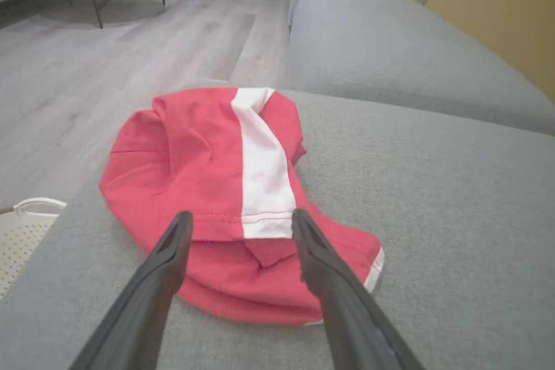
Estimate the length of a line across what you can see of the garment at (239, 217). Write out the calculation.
Real size ≈ 18.0 cm
Edge pixels: (164, 95), (305, 324)
Size in the image = √((305 − 164)² + (324 − 95)²) = 269 px
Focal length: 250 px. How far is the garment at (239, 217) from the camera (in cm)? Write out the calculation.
Distance = focal length × real size ÷ size in the image = 250 × 18.0 ÷ 269 = 16.7 cm
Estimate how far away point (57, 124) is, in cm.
87.8
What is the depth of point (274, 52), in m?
1.454
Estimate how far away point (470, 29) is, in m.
0.852
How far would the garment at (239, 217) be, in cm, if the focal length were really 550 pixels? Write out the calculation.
Distance = focal length × real size ÷ size in the image = 550 × 18.0 ÷ 269 = 36.8 cm
